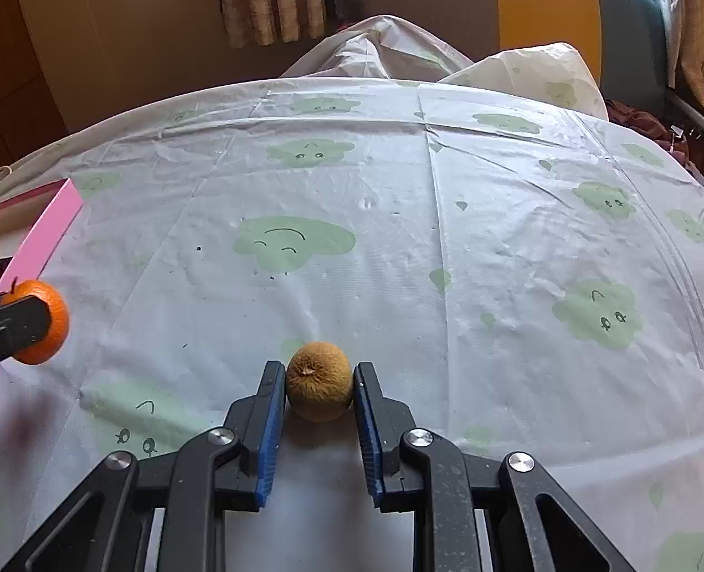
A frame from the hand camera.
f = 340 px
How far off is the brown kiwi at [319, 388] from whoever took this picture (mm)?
About 106 mm from the camera.
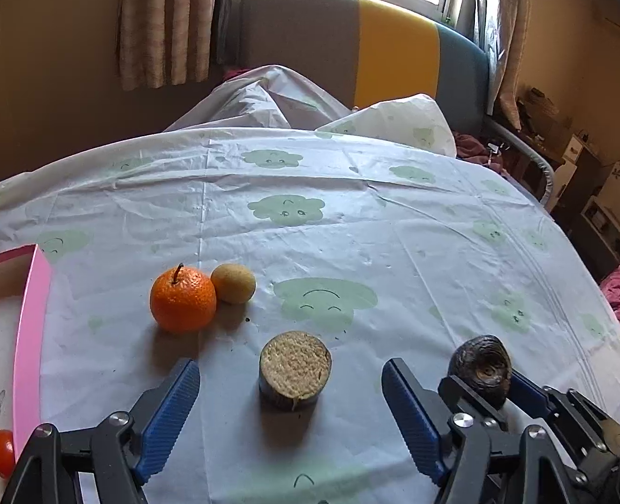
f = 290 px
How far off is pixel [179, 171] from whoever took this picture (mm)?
About 263 mm from the camera.
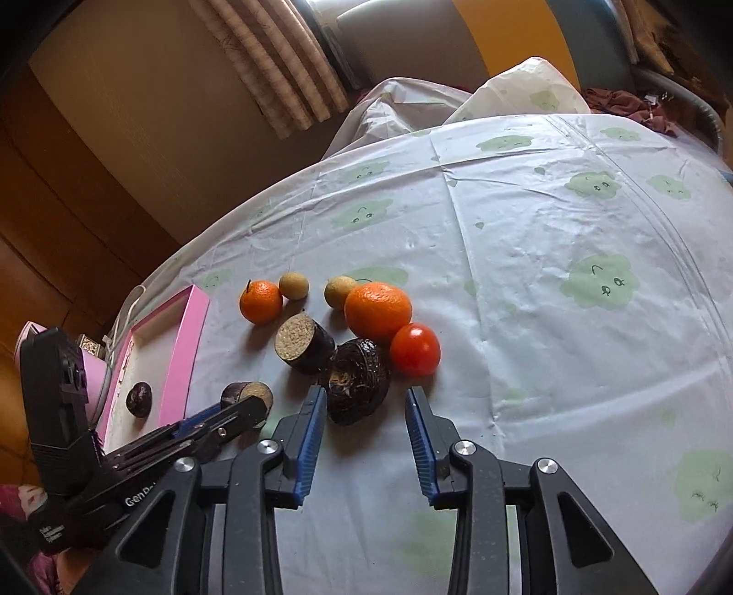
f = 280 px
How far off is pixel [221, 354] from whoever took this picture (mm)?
About 247 mm from the camera.
